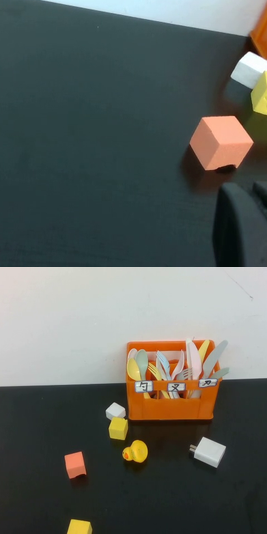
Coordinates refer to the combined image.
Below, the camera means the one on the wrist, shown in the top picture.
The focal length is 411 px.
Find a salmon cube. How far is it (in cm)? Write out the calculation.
Position in the image: (220, 141)
Endpoints: (203, 117), (236, 167)
Apparent size = sqrt((236 - 203)**2 + (167 - 117)**2) = 60 px
Actual size ~ 6.2 cm
Depth = focal length * actual size / apparent size = 411 * 6.2 / 60 = 42.5 cm
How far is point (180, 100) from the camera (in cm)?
49.2
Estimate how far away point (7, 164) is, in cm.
36.3
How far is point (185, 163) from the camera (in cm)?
41.0
